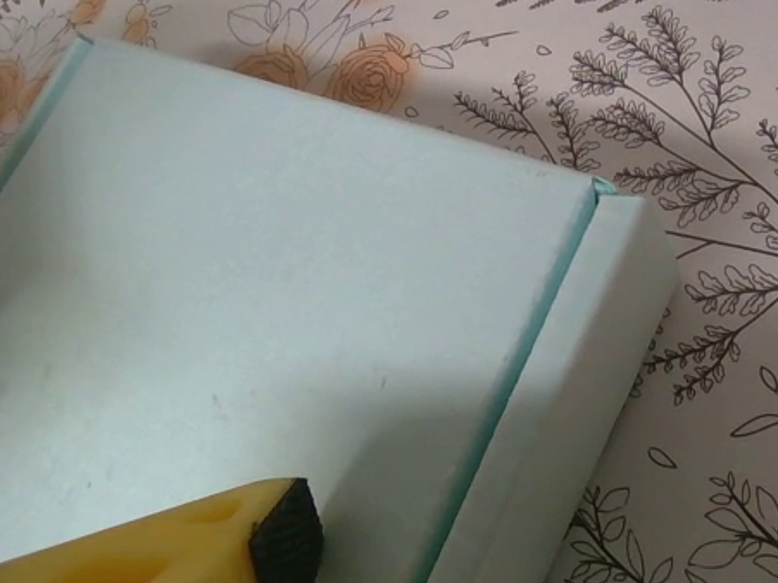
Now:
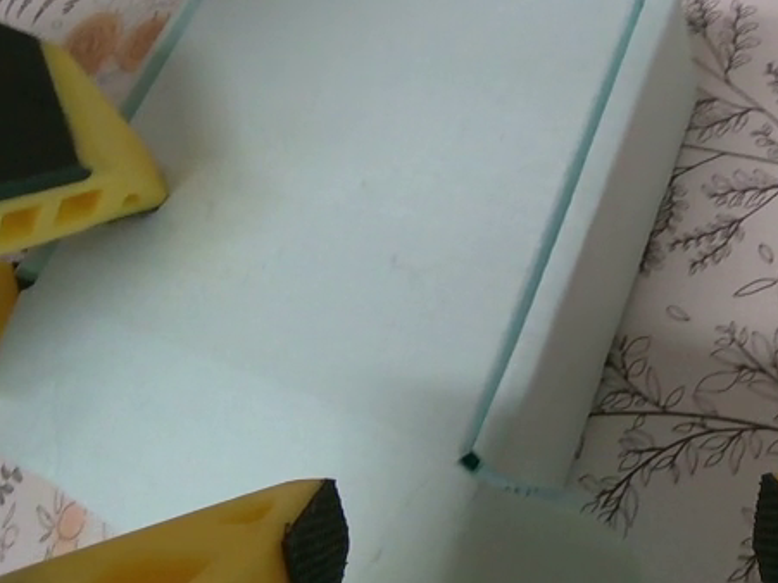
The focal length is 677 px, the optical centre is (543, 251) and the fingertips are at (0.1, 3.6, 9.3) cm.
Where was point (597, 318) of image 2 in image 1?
[563, 480]
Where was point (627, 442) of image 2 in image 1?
out of view
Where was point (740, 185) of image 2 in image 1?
[733, 285]
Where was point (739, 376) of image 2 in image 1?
[741, 548]
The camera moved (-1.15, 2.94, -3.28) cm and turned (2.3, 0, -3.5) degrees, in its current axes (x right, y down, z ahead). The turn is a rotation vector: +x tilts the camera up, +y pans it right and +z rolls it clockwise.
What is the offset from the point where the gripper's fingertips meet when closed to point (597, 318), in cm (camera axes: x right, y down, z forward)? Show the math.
Match in image 1: (563, 480)
Lens distortion: small
With the camera's turn undone = (563, 480) rotated by (-2.3, 0, 3.5) degrees = (548, 512)
Shift in y = 512 - 318 = 194 px
Pixels from centre = 512 - 251 = 261 px
Depth = (focal length * move down - pixels from centre * move ahead) / shift = (677 * 2.94 - 261 * (-3.28)) / 194 = (1990.38 - (-856.08)) / 194 = 2846.46 / 194 = 14.7 cm
Right of the camera = (x - centre x) * depth / focal length = (597 - 543) * 14.7 / 677 = 1.2 cm
Down from the camera = (y - centre y) * depth / focal length = (318 - 251) * 14.7 / 677 = 1.5 cm
From the fingertips = (right, down, depth) - fingertips = (1.2, 1.5, 14.7) - (0.1, 3.6, 9.3) = (1.1, -2.1, 5.4) cm
Would the fingertips close on that exact spot? no
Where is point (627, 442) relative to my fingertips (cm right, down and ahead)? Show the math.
Match in image 1: out of view, so can't triangulate
Estimated depth: about 14.6 cm
Right of the camera = (x - centre x) * depth / focal length = (627 - 543) * 14.6 / 677 = 1.8 cm
Down from the camera = (y - centre y) * depth / focal length = (442 - 251) * 14.6 / 677 = 4.1 cm
From the fingertips = (right, down, depth) - fingertips = (1.8, 4.1, 14.6) - (0.1, 3.6, 9.3) = (1.7, 0.5, 5.3) cm
Would the fingertips close on that exact spot? no
